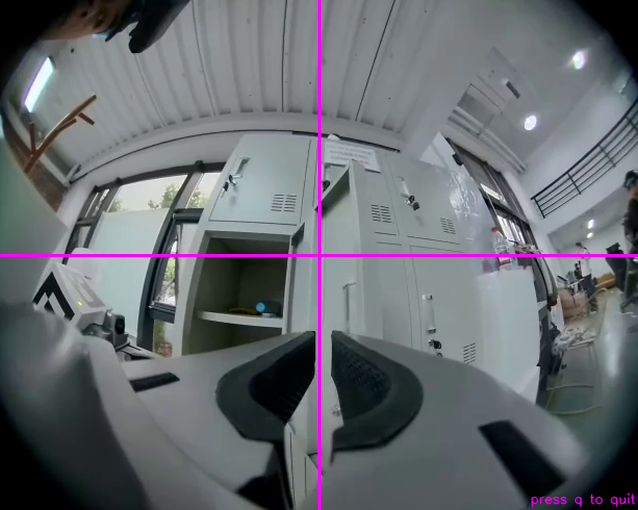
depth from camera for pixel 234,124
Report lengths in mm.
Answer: 1110
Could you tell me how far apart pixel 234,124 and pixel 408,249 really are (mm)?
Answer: 1736
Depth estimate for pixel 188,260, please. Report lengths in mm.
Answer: 340
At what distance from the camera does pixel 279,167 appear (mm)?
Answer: 478
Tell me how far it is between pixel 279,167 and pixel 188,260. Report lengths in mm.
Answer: 391
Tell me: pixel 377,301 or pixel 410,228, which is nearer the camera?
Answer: pixel 377,301
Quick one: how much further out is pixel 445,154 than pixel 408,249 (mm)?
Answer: 1166
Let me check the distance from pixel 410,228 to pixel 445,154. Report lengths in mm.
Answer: 2264
